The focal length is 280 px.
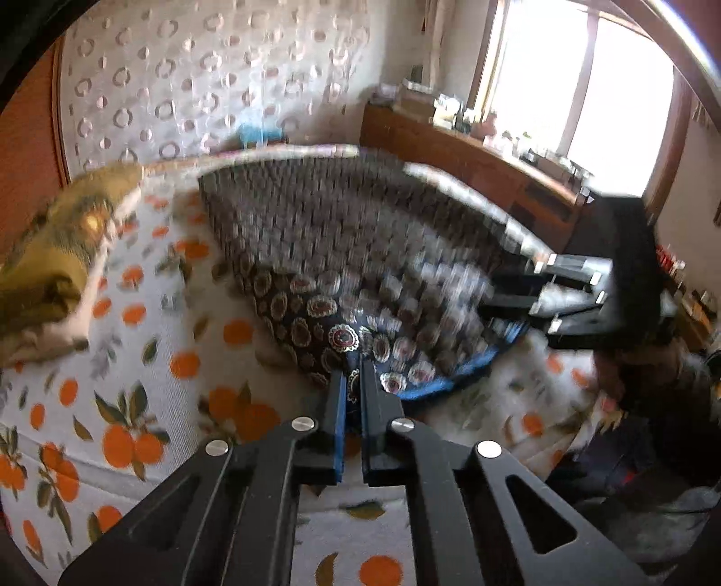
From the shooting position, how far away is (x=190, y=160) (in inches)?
40.57

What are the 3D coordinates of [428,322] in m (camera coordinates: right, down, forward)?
(0.047, 0.013, 0.171)

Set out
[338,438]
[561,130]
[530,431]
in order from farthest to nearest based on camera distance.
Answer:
[561,130], [530,431], [338,438]

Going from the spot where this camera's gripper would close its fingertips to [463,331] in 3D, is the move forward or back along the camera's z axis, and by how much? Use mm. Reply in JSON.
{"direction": "forward", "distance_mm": 37}

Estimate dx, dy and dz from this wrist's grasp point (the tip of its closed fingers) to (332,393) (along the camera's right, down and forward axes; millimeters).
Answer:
(-8, -2, -36)

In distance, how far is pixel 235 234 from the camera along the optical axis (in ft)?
0.641

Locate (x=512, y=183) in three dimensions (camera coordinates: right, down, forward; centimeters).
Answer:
(78.2, -58.6, 111.7)

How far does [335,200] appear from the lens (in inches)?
10.87

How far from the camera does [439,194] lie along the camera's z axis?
29.4 cm

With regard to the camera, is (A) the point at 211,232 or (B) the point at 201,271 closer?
(B) the point at 201,271

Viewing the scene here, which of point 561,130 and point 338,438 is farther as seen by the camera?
point 561,130

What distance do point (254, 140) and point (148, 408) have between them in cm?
184.5

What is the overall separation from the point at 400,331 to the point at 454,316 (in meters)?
0.038

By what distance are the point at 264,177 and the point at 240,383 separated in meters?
0.247

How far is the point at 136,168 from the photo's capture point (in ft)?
0.874

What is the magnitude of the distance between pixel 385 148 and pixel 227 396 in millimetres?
2044

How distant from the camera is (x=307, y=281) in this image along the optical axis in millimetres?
155

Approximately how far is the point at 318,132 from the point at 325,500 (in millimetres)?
2208

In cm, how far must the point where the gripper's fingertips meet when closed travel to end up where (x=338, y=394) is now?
3.7

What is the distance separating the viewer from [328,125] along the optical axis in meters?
1.799

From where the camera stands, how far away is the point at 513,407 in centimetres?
15.3

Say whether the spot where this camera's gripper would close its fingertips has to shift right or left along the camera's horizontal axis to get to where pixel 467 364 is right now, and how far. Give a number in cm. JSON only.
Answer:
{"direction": "right", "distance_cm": 6.9}

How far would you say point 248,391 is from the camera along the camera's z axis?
0.135m

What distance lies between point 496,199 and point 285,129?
149.3cm

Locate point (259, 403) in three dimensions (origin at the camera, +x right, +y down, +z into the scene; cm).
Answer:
(-5.0, 5.3, 13.2)

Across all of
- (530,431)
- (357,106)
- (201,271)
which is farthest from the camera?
(357,106)
